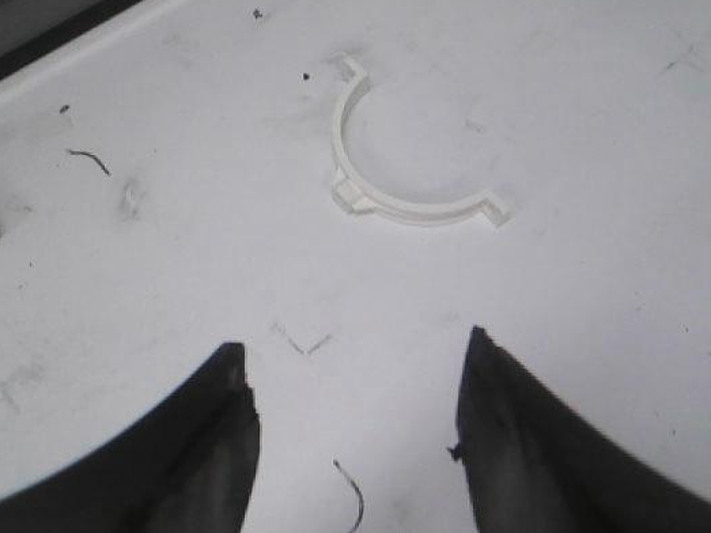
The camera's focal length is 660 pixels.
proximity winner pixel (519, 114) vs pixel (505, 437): Pixel (505, 437)
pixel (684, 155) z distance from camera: 44 cm
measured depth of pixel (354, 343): 39 cm
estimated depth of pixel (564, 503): 8 cm
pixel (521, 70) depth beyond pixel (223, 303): 6 cm
